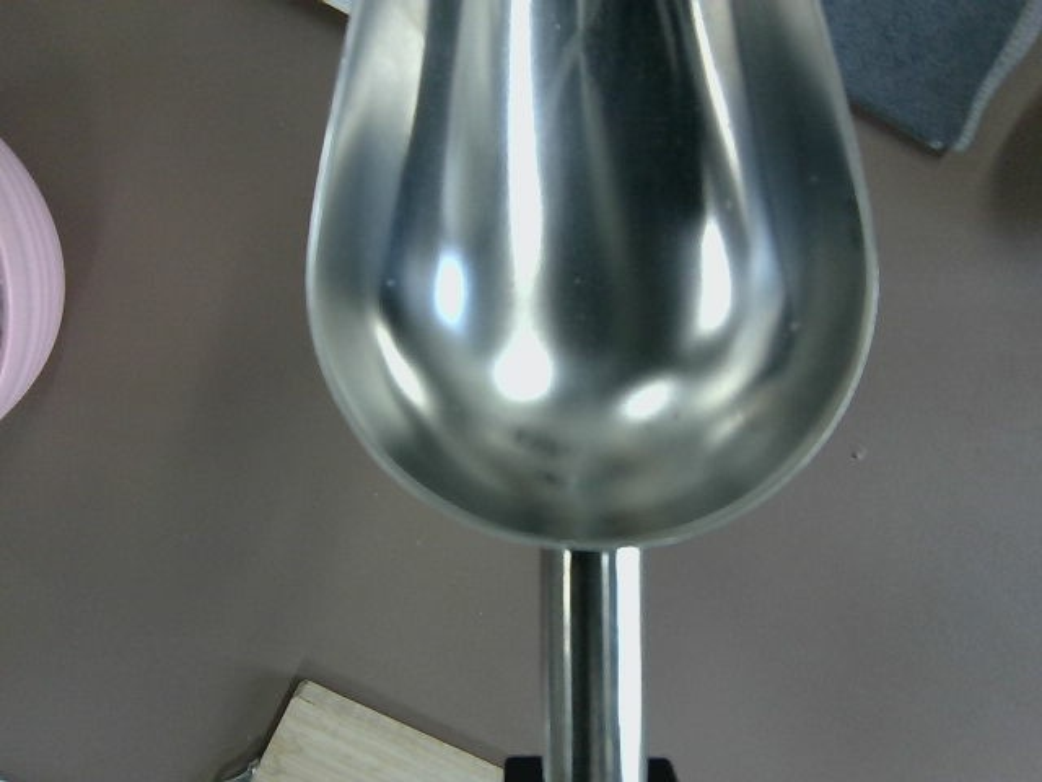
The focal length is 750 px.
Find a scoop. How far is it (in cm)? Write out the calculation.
Pixel: (591, 259)
Edges: (332, 391), (852, 391)
Size in pixels = 852 − 332 = 520 px
Physical size ≈ 9.8 cm
Distance from the camera = focal length × physical size / size in pixels = 750 × 9.8 / 520 = 14.1 cm
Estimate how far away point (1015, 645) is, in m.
0.422
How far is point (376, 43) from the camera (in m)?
0.146
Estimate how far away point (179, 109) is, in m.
0.375
